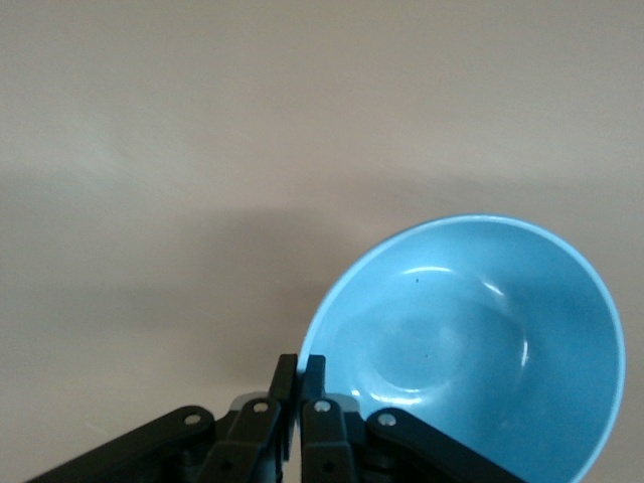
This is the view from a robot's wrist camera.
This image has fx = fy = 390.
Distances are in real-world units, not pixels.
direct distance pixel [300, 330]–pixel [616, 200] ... 0.273 meters
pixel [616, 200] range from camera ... 0.310 meters
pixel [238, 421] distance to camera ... 0.112 meters
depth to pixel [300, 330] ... 0.303 meters
